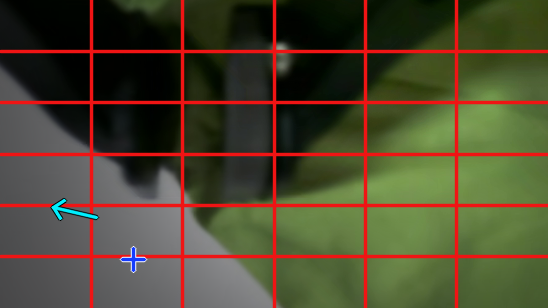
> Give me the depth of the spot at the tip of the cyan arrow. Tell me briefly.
Somewhere near 0.104 m.
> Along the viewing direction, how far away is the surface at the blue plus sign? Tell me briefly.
I'd say 0.108 m.
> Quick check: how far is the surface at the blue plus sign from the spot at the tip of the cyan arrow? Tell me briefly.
Around 0.024 m, point to point.
